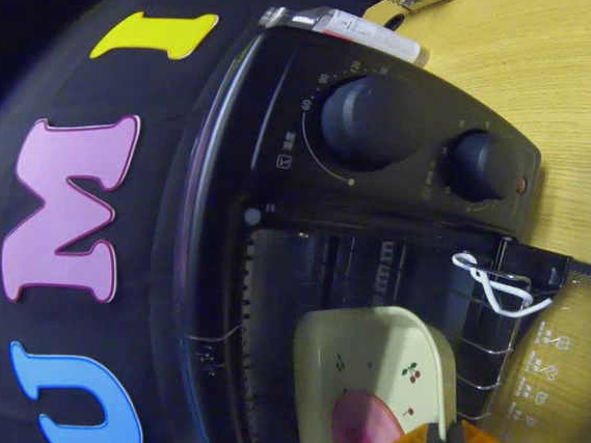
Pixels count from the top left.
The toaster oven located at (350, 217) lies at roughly 4.7 in from the camera.
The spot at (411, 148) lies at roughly 4.3 in from the camera.
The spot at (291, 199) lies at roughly 4.2 in from the camera.
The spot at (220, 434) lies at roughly 4.3 in from the camera.
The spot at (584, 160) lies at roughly 6.0 in from the camera.
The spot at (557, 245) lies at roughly 6.3 in from the camera.
